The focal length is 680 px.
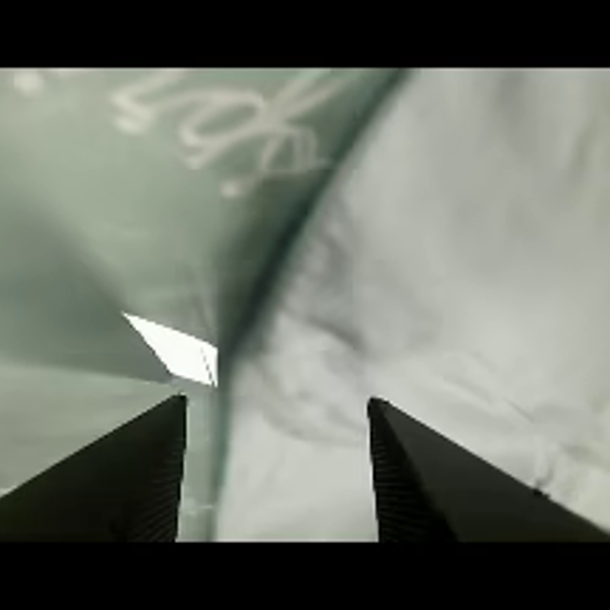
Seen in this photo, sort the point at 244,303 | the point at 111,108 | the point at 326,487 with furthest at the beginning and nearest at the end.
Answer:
the point at 326,487 > the point at 244,303 > the point at 111,108

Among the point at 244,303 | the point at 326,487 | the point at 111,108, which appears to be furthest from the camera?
the point at 326,487

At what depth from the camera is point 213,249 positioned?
162 millimetres

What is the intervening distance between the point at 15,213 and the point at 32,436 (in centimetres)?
6.7

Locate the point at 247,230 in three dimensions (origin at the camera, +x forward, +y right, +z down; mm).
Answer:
(164, -14, -18)

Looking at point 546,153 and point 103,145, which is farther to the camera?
point 546,153

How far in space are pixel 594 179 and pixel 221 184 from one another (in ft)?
0.414

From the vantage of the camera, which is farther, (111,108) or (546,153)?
(546,153)

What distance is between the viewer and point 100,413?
179 millimetres

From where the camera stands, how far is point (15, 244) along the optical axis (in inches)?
5.40

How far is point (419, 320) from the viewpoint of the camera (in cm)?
22.0

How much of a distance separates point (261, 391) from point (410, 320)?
0.175ft

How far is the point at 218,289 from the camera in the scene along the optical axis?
171mm

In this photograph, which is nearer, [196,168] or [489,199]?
[196,168]

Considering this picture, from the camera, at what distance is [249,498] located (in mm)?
240

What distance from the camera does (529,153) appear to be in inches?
7.58

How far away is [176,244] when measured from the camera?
0.156 metres

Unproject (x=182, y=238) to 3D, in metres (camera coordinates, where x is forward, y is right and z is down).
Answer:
(0.156, -0.028, -0.015)

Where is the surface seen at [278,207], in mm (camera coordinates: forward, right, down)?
(164, -6, -23)

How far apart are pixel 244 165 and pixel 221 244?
21mm

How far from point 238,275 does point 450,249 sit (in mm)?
69

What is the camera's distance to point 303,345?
201 mm
